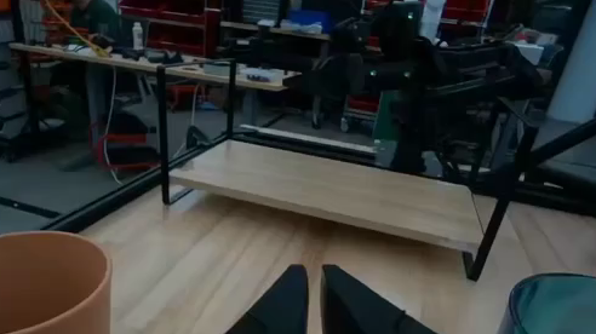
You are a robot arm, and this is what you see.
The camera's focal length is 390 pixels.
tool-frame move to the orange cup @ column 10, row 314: 160 millimetres left, 65 millimetres down, 84 millimetres forward
